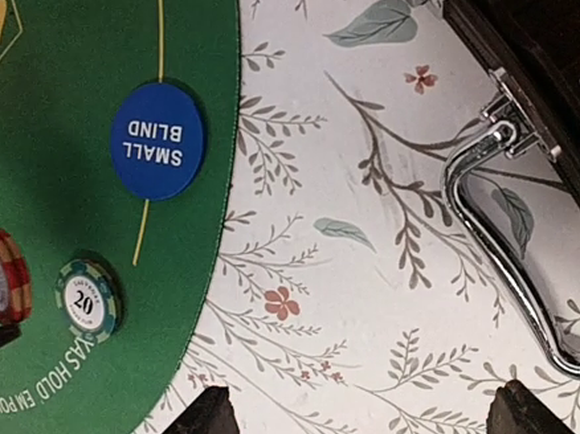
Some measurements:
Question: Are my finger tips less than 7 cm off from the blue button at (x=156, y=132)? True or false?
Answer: False.

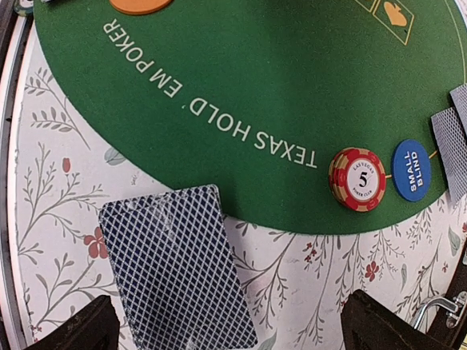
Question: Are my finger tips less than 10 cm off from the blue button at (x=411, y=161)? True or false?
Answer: False.

